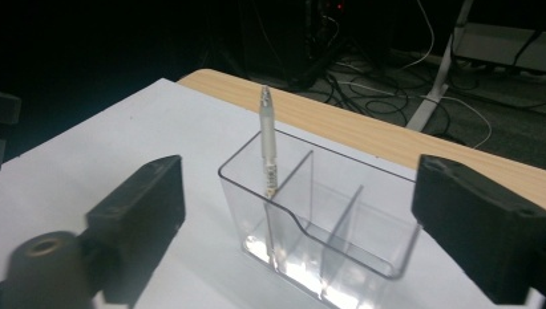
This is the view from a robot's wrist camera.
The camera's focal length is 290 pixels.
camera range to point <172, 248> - 0.27 meters
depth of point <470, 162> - 0.35 meters
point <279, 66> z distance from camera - 1.56 meters
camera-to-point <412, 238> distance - 0.17 meters
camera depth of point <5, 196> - 0.33 meters
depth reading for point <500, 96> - 1.49 meters
